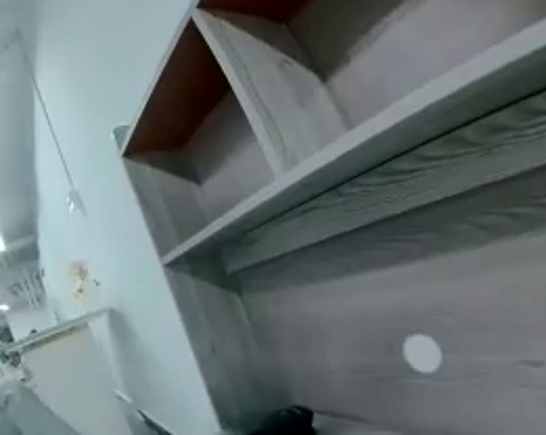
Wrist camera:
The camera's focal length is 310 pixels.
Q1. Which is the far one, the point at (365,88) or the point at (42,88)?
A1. point at (42,88)

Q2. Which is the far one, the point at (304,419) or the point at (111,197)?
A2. point at (111,197)

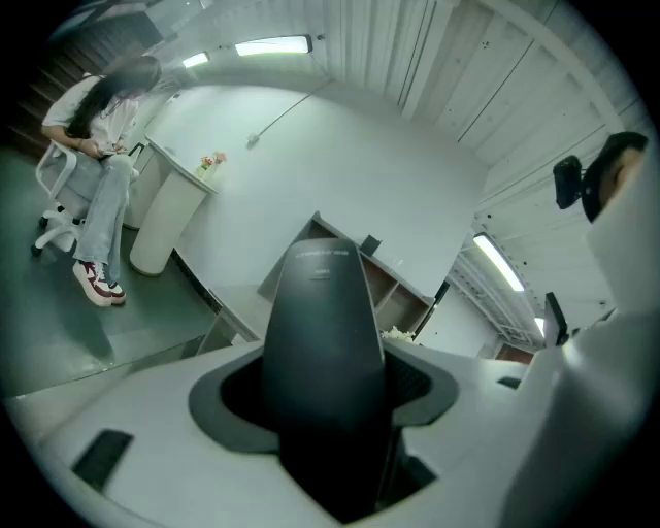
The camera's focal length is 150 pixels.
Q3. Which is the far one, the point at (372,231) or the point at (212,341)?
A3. point at (372,231)

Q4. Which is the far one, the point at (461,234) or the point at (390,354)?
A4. point at (461,234)

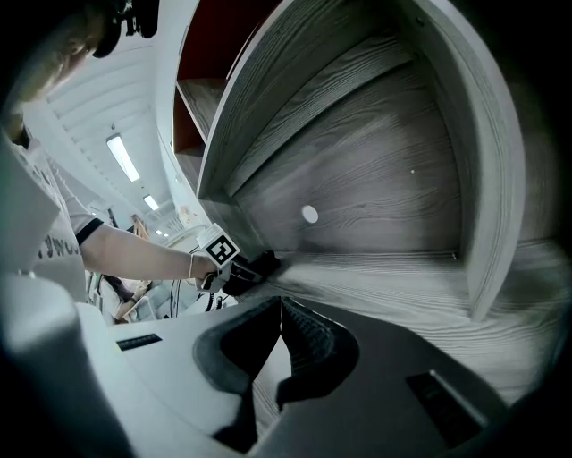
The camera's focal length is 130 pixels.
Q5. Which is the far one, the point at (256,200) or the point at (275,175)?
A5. point at (256,200)

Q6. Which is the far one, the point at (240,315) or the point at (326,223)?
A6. point at (326,223)

